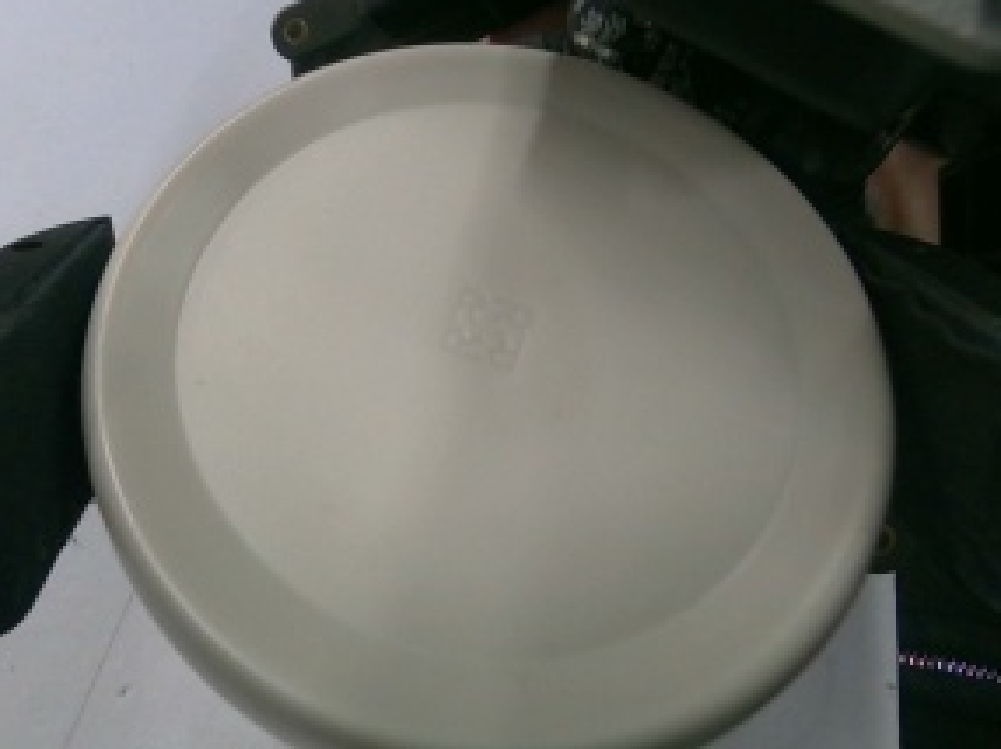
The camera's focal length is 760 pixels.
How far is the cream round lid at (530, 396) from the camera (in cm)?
7.3
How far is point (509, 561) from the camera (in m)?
0.067
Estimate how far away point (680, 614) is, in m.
0.065
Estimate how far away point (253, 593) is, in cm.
6.4
